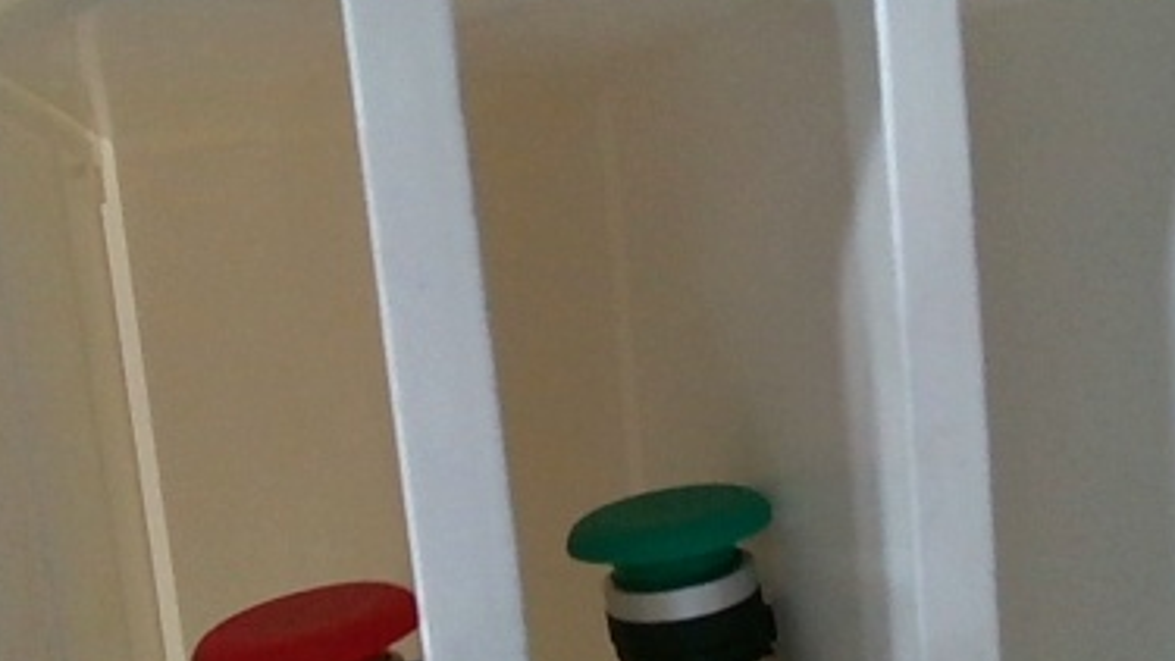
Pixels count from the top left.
If the photo were cut vertically halfway between the green-capped button at (668,537) and the red-capped button at (299,650), would the green-capped button at (668,537) be on the right or left piece?
A. left
B. right
B
If the arm was aimed at the red-capped button at (299,650) but stopped at the green-capped button at (668,537), on which side of its target did it miss, right or left?
A. right
B. left
A
